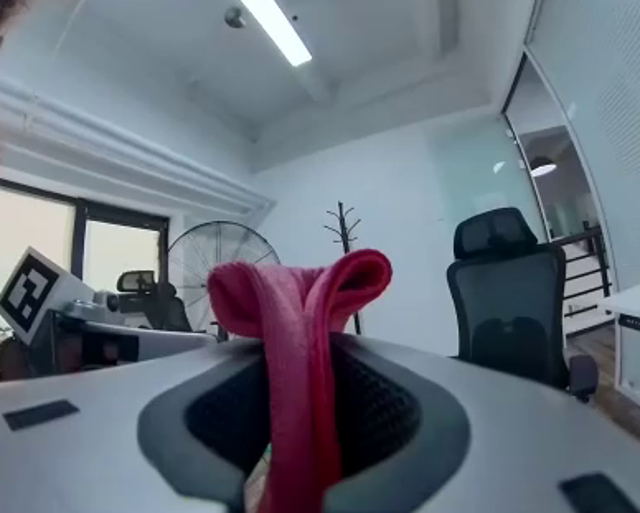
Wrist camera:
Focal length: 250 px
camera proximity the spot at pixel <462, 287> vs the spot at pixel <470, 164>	The spot at pixel <462, 287>
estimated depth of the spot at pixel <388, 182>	8.1 feet
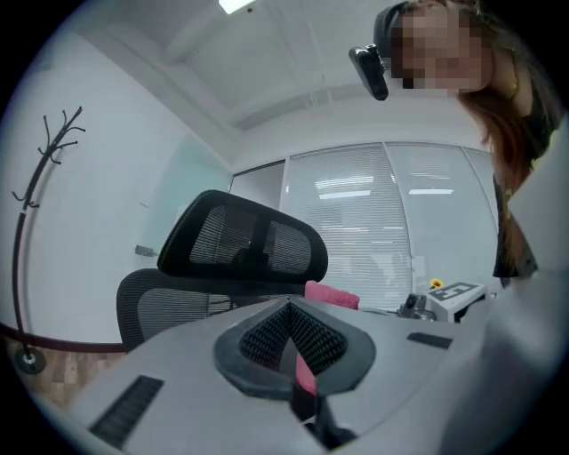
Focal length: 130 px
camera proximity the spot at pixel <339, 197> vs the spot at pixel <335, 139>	The spot at pixel <339, 197>
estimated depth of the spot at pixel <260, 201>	5.1 feet
